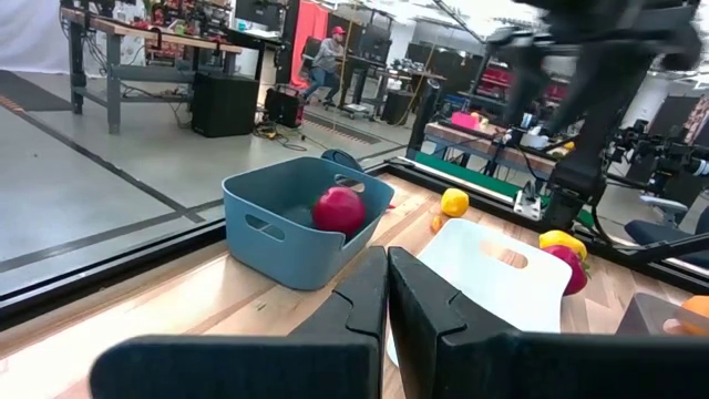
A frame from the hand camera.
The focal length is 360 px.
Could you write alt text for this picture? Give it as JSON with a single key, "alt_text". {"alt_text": "A robot gripper's view of a wooden tabletop with a container and colorful produce-like items, in a busy robotics workshop."}
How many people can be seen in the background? One
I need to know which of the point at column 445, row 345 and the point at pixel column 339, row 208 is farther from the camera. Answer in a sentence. The point at pixel column 339, row 208 is more distant.
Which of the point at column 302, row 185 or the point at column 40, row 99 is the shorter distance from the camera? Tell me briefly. Closer: the point at column 302, row 185
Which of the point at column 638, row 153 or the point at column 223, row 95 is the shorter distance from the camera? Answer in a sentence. It's the point at column 638, row 153.
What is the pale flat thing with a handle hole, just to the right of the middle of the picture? A white cutting board
